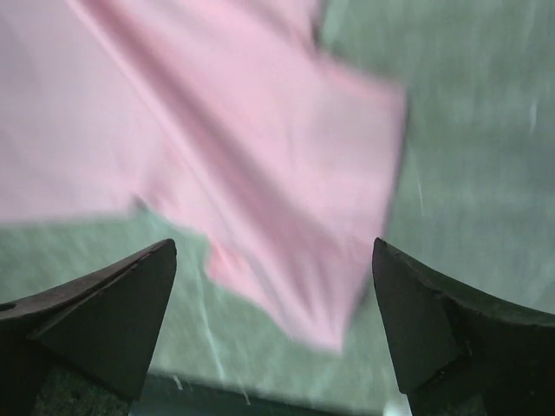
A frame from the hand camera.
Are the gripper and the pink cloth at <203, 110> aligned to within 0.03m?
No.
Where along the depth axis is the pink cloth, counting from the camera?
0.28m.
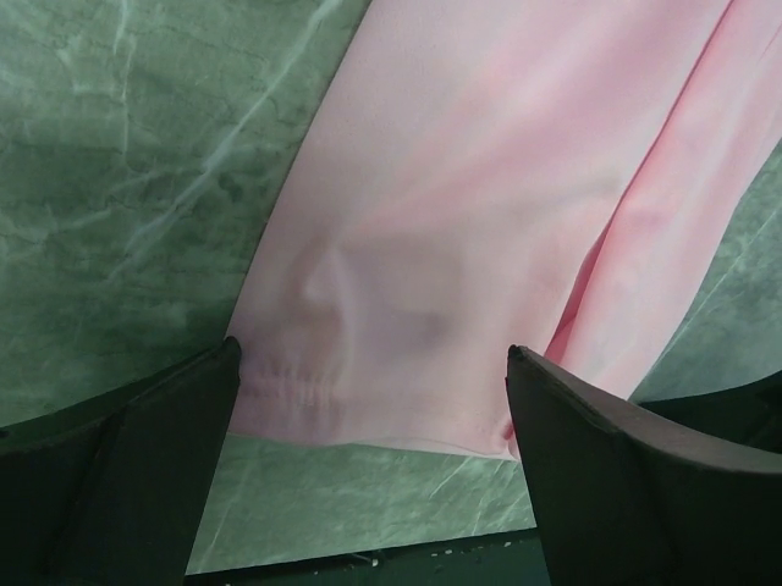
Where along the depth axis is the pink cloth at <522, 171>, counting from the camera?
0.19m.
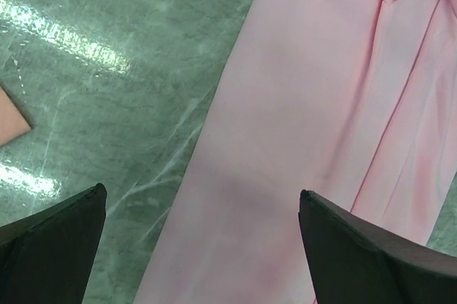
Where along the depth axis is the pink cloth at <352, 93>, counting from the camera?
0.27m.
